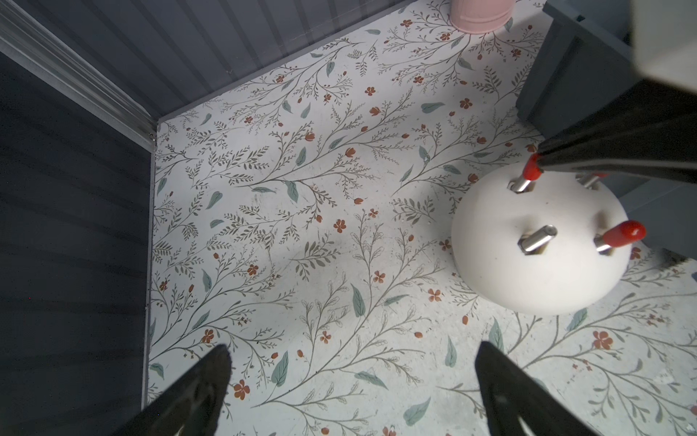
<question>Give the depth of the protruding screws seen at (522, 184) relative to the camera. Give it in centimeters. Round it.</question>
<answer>17cm</answer>
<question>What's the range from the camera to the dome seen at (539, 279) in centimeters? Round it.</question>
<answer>17cm</answer>
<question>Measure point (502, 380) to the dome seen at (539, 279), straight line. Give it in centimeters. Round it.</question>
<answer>12cm</answer>
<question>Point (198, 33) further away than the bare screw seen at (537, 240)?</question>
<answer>Yes</answer>
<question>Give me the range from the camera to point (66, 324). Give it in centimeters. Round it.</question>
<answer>28cm</answer>
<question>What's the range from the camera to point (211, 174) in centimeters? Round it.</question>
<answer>41cm</answer>
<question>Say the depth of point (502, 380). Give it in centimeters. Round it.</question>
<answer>8cm</answer>
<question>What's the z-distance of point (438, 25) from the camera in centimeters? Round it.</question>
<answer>41cm</answer>
